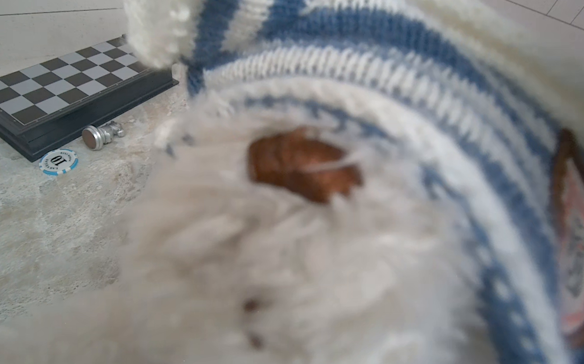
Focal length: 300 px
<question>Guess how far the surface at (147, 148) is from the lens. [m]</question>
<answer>roughly 0.381 m</answer>
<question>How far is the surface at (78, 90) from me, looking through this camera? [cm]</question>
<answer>roughly 36.9 cm</answer>
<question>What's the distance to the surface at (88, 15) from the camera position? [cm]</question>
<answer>roughly 45.8 cm</answer>
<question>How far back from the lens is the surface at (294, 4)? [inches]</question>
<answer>roughly 2.4 in</answer>
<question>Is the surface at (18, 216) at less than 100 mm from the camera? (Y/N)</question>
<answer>N</answer>
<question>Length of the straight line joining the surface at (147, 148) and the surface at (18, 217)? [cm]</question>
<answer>roughly 15.3 cm</answer>
